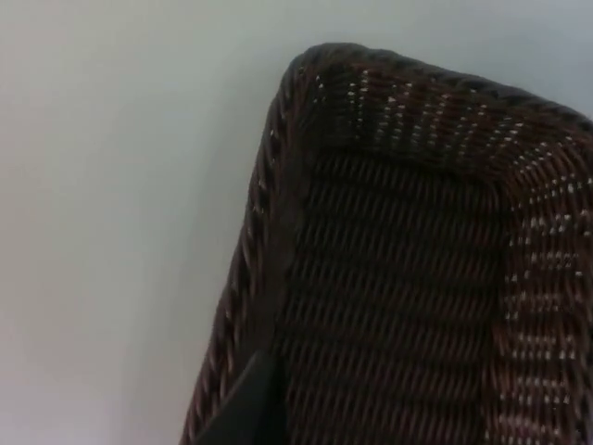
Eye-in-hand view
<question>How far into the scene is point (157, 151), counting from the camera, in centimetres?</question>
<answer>Maybe 35.1 centimetres.</answer>
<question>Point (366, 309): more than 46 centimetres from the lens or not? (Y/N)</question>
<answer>N</answer>
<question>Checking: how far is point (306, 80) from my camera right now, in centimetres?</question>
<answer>About 31.0 centimetres from the camera.</answer>
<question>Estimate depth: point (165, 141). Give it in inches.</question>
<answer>13.9 inches or so.</answer>
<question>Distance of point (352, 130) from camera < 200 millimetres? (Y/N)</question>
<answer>N</answer>
